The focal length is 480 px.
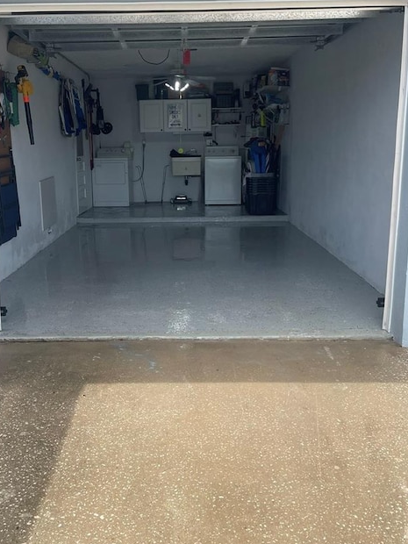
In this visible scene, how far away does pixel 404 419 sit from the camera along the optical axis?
2375 millimetres

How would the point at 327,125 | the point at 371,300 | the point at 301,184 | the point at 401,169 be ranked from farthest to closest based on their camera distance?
the point at 301,184 > the point at 327,125 > the point at 371,300 > the point at 401,169

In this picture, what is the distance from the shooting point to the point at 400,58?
3.68 metres

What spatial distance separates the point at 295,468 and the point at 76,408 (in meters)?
1.10

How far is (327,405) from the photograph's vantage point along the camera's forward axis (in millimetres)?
2477

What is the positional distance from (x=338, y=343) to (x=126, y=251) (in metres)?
3.30

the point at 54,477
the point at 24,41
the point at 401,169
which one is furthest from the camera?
the point at 24,41

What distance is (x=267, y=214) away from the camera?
802 cm

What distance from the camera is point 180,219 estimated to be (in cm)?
777

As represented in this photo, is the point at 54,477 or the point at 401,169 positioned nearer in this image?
the point at 54,477

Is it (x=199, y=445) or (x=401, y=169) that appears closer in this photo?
(x=199, y=445)

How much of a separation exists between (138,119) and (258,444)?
27.1 feet

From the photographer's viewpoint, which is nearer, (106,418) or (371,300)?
(106,418)

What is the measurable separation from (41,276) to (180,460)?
314 centimetres

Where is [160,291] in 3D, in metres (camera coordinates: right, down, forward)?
(-0.39, 0.17, 4.23)

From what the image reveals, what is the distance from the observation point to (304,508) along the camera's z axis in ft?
5.93

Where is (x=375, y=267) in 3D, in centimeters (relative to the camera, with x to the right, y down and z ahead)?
(148, -5, 426)

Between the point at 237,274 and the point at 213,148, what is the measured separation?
15.2 ft

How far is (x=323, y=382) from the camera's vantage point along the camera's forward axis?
2.71 meters

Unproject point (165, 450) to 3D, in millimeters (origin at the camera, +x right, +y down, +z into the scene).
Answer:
(-170, 776, 2117)

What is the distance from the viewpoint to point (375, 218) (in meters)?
4.23

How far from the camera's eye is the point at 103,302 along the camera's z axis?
3.97 meters

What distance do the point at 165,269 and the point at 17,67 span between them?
2636 millimetres
